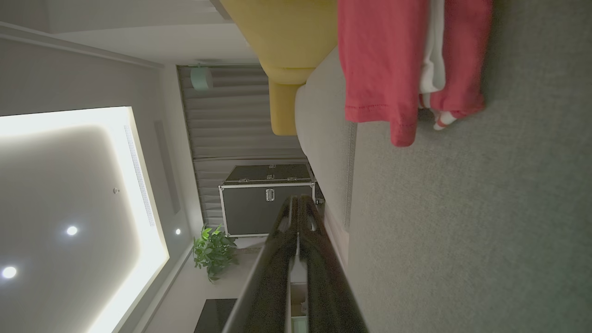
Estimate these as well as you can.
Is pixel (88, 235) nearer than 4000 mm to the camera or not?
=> yes
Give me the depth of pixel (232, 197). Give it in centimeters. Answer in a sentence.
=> The camera sees pixel (232, 197) at a depth of 276.7 cm.
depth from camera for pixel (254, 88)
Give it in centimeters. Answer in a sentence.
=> Pixel (254, 88) lies at roughly 341.1 cm from the camera.
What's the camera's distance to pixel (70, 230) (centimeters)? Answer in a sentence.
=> The depth of pixel (70, 230) is 203.7 cm.
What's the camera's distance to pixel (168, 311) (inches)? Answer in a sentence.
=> Seen from the camera, pixel (168, 311) lies at a depth of 110.7 in.
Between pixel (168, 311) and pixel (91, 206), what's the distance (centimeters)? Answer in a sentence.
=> Pixel (91, 206) lies at a distance from pixel (168, 311) of about 155.7 cm.
